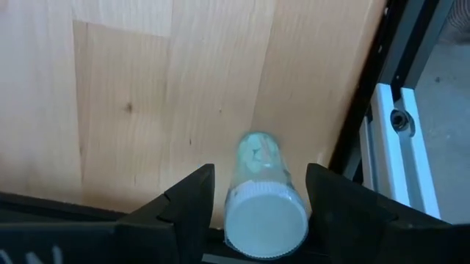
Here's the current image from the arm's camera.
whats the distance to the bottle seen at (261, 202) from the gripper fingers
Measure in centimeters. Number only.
3.8
